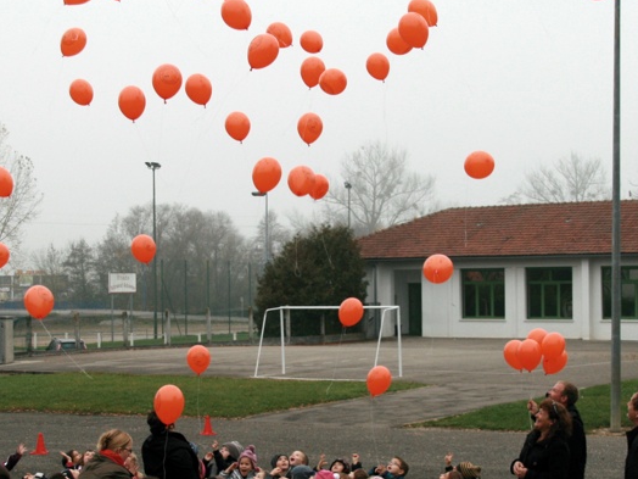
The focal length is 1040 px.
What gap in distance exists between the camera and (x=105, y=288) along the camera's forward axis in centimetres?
6472

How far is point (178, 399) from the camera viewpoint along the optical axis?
30.6 feet

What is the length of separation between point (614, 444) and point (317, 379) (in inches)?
475

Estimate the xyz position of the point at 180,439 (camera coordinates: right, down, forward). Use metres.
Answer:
(-1.11, 1.61, 8.29)

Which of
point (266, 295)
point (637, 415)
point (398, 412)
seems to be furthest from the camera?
point (266, 295)

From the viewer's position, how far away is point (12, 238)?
52.9 metres

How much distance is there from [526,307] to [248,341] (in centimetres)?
1307

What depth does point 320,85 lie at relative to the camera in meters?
13.6

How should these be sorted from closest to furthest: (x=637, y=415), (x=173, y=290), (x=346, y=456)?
1. (x=637, y=415)
2. (x=346, y=456)
3. (x=173, y=290)

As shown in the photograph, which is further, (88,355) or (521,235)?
(521,235)

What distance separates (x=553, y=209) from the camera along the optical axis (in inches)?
1960

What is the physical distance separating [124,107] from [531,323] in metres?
35.9

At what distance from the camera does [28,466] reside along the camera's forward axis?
13868 mm

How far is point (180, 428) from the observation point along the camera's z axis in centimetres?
1825

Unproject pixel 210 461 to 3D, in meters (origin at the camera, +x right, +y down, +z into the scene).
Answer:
(-1.00, 2.03, 9.42)

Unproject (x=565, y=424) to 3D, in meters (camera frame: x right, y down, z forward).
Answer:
(1.81, 1.36, 7.53)

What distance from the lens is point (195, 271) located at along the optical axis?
62.8 meters

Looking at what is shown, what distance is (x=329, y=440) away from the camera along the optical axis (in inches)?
632

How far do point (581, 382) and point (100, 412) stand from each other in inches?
451

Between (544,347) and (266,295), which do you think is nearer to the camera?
(544,347)

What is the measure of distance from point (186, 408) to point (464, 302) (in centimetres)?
2998

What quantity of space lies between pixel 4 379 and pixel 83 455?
2015 centimetres
